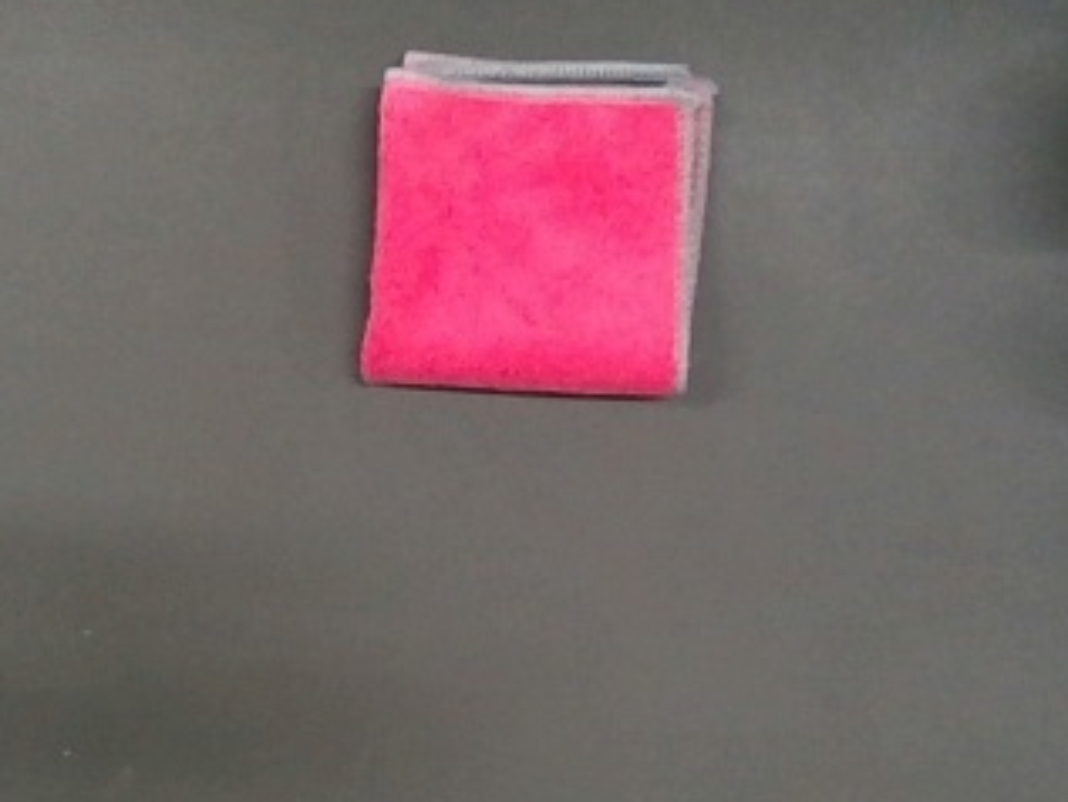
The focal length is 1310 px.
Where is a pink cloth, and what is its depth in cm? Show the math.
Position in the image: (534, 187)
Opposite edges: (527, 388), (546, 65)
Apparent span = √((546 - 527)² + (388 - 65)²) = 324 px
Real span ≈ 11.9 cm
Depth = focal length · real span / apparent span = 1310 · 11.9 / 324 = 48.1 cm
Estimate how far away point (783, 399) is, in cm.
49.5
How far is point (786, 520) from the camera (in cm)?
50.1
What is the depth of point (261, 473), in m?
0.514
